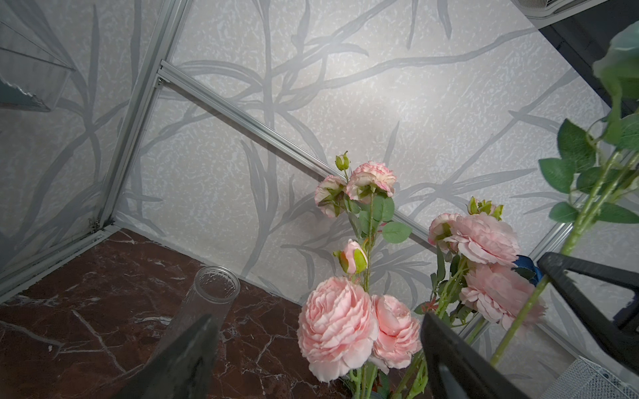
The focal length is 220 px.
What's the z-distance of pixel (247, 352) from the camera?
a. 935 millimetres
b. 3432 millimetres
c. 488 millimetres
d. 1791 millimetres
c
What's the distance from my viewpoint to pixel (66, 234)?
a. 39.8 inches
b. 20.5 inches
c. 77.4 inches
b
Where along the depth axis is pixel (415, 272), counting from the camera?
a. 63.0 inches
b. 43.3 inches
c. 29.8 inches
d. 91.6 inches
c
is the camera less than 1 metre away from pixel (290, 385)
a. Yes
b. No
a
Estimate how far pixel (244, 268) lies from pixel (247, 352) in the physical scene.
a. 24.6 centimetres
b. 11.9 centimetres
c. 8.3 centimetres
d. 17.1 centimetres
a
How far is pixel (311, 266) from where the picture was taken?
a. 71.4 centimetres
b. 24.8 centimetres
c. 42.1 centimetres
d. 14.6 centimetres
a
